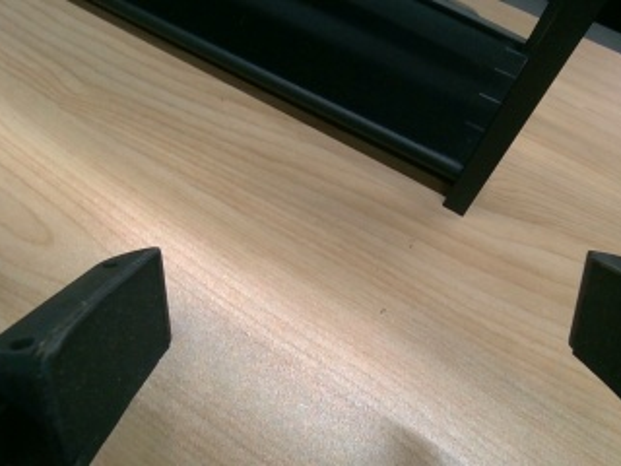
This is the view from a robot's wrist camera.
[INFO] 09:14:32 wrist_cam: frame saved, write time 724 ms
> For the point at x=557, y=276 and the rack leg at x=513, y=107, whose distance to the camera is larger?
point at x=557, y=276
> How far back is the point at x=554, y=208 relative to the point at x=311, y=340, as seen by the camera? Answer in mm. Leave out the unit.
81
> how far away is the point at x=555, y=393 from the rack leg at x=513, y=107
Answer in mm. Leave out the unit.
109
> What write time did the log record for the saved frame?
724 ms
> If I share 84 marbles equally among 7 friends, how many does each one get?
Each friend gets 12 marbles.
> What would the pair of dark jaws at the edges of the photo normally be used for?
They are normally used for gripping and holding objects.
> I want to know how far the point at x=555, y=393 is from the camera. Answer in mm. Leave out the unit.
148
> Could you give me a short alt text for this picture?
A gripper's dark jaws above a light wood-grain surface, with a black rack-like object standing at the top.
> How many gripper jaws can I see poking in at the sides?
Two
